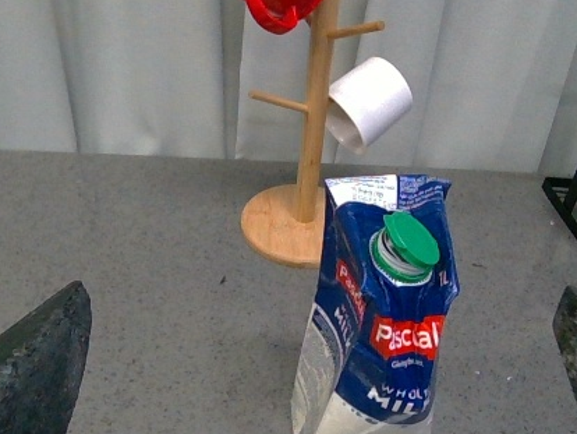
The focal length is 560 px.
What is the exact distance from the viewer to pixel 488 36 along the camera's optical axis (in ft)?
2.047

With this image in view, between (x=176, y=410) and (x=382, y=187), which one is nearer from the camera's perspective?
(x=382, y=187)

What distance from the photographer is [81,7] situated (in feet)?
1.931

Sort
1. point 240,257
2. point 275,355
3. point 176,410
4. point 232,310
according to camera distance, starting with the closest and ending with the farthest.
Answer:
1. point 176,410
2. point 275,355
3. point 232,310
4. point 240,257

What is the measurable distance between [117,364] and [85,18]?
38.3cm

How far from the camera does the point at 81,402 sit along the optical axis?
1.296 feet

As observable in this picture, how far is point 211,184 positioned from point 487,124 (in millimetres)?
344

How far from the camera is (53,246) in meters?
0.532

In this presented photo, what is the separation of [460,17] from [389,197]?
417 millimetres

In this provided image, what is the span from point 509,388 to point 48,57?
56.9cm

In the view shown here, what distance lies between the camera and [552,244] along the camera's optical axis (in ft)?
1.978

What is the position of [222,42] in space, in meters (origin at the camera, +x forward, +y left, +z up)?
(0.619, 0.075, 0.196)

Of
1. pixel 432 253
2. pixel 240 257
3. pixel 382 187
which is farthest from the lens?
pixel 240 257

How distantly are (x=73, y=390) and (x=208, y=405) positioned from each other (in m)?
0.331

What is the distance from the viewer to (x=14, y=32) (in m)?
0.593

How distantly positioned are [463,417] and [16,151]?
1.888ft

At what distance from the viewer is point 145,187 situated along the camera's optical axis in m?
0.626

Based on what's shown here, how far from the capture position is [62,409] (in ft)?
0.287

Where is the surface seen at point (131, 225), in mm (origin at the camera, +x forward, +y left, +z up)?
(569, 162, -8)

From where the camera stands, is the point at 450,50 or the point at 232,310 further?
the point at 450,50

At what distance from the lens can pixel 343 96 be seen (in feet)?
1.631

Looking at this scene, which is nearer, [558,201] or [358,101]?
[358,101]

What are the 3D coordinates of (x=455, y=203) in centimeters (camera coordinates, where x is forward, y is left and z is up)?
(65.3, -19.3, 1.6)
